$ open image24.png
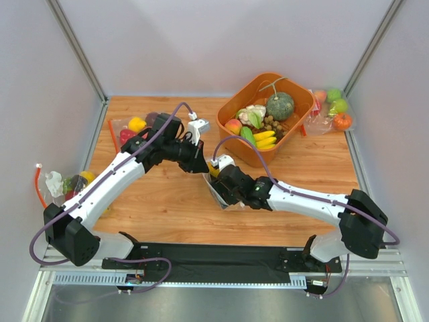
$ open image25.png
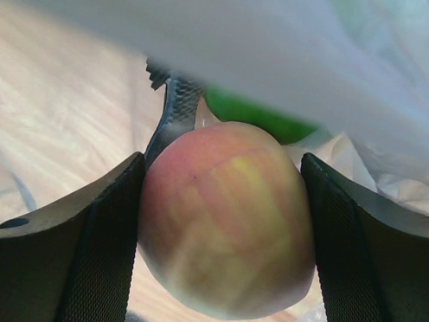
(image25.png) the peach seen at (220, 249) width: 2.9 inches
